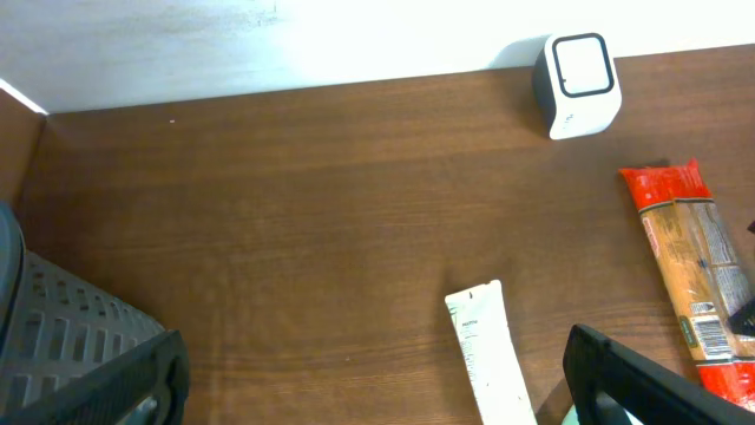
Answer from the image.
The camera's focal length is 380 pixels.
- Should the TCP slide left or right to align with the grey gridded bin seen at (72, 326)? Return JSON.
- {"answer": "left"}
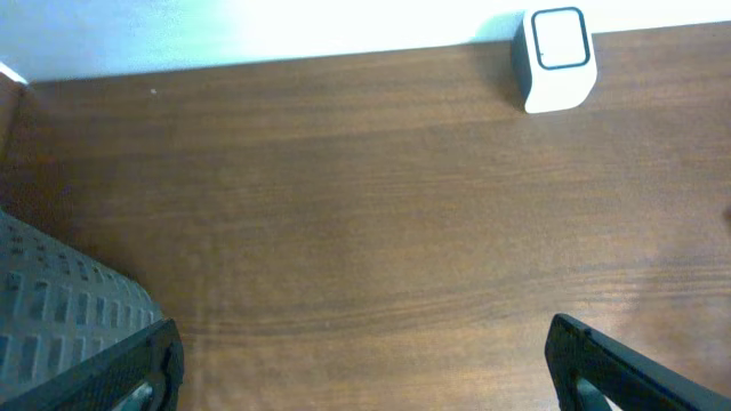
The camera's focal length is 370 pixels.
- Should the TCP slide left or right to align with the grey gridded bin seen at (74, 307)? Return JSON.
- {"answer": "left"}
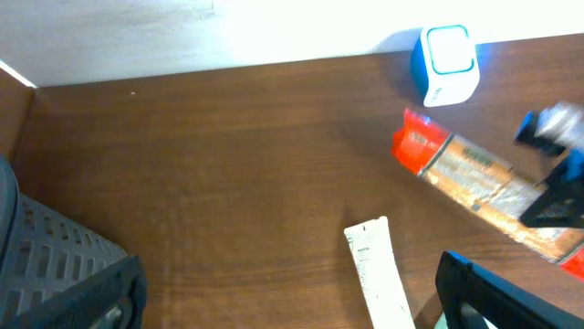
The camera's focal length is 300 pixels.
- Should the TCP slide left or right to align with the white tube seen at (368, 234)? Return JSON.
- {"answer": "right"}
